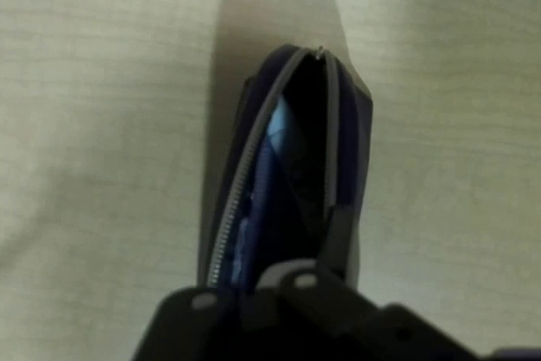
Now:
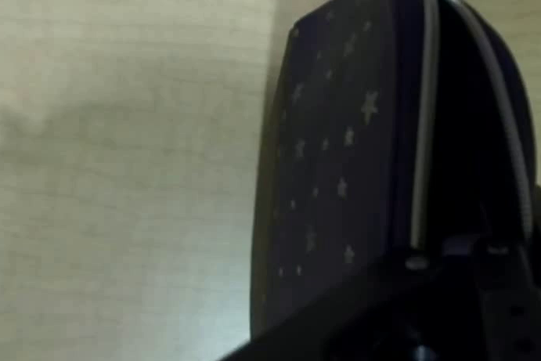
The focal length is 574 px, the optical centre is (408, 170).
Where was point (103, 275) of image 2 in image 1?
[78, 288]
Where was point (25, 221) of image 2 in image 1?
[18, 240]
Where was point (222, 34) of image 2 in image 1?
[181, 91]
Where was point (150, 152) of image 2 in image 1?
[120, 187]
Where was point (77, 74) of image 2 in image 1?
[62, 123]
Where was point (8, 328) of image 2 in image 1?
[1, 327]
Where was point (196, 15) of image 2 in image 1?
[160, 76]
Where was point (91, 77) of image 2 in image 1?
[73, 126]
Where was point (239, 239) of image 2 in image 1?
[194, 263]
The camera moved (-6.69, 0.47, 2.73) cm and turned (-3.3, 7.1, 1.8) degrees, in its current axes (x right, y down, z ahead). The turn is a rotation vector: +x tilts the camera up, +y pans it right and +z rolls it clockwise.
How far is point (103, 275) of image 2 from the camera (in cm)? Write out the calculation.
Match in image 1: (78, 288)
Lens distortion: small
Without the rotation = (78, 288) rotated by (3.3, -7.1, -1.8) degrees = (-16, 274)
Parallax in x = -16 − 103 = -119 px
Pixels from centre = -16 − 408 = -424 px
Depth = (focal length × move right − pixels from centre × move ahead) / parallax = (574 × (-6.69) − (-424) × 2.73) / (-119) = (-3840.06 − (-1157.52)) / (-119) = -2682.54 / (-119) = 22.5 cm
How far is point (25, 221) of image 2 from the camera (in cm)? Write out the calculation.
Match in image 1: (18, 240)
Lens distortion: small
Without the rotation = (18, 240) rotated by (3.3, -7.1, -1.8) degrees = (-91, 226)
Parallax in x = -91 − 25 = -116 px
Pixels from centre = -91 − 408 = -499 px
Depth = (focal length × move right − pixels from centre × move ahead) / parallax = (574 × (-6.69) − (-499) × 2.73) / (-116) = (-3840.06 − (-1362.27)) / (-116) = -2477.79 / (-116) = 21.4 cm
